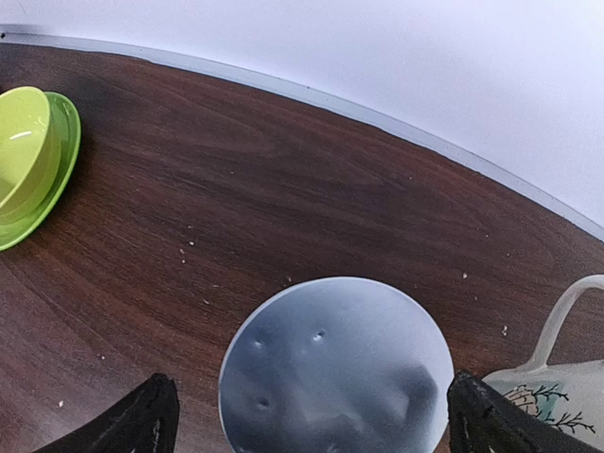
Depth estimate for the spot at pixel (509, 277), please. Answer in mm. No need to be exact. Number only.
228
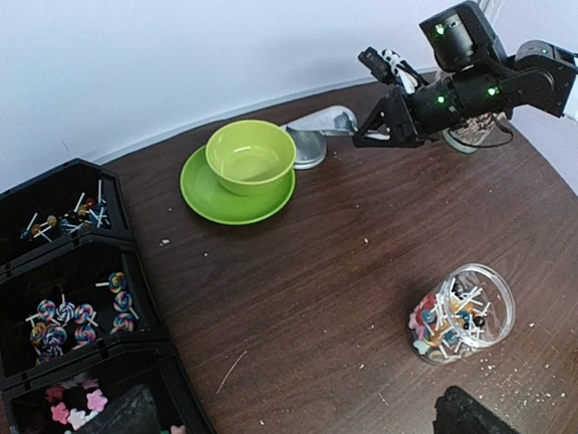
Depth estimate for the spot at pixel (455, 392), please. Answer in mm. No need to be exact. Number only.
80
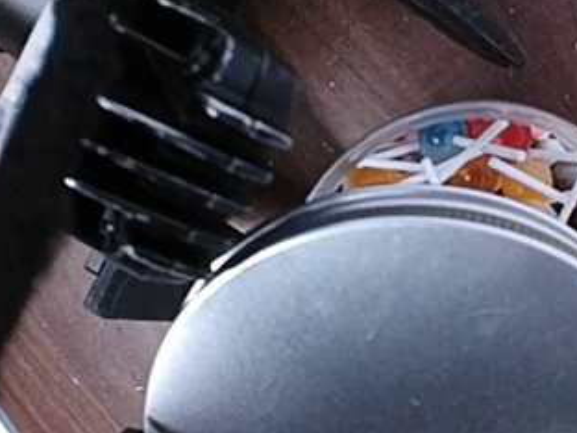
Depth estimate for the spot at pixel (435, 309), please. Answer in mm. No need to be exact. Number only.
81
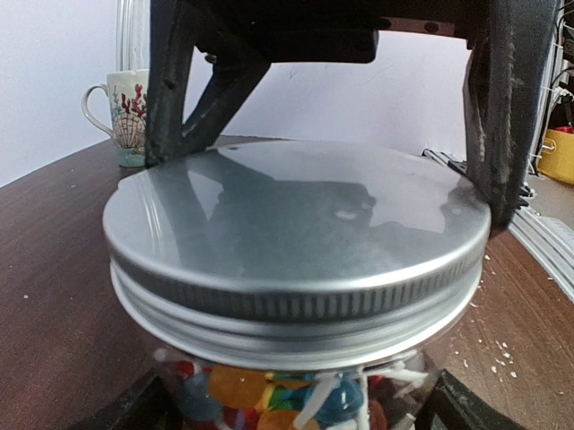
Depth estimate for the spot at pixel (463, 51), please. Answer in mm. No need to be exact. Number only.
511
